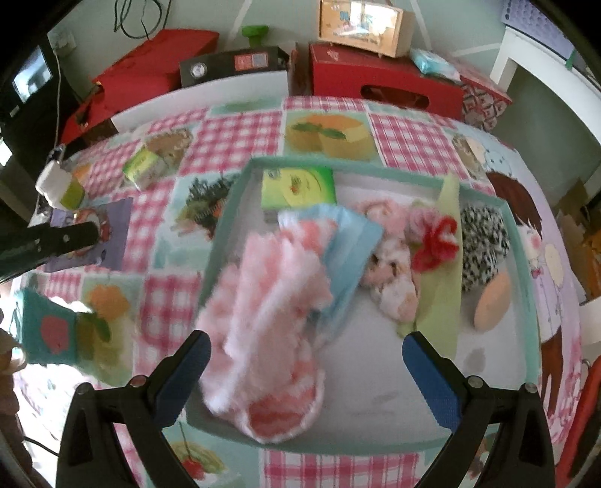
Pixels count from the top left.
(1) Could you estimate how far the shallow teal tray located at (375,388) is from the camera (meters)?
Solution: Roughly 0.143 m.
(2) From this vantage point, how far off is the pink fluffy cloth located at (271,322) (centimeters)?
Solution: Roughly 11.4 cm.
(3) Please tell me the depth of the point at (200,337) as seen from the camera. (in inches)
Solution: Roughly 3.6 in.
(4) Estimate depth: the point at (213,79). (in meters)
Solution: Roughly 0.280 m.
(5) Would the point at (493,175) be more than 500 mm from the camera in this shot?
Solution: Nope.
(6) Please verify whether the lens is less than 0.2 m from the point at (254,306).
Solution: Yep.
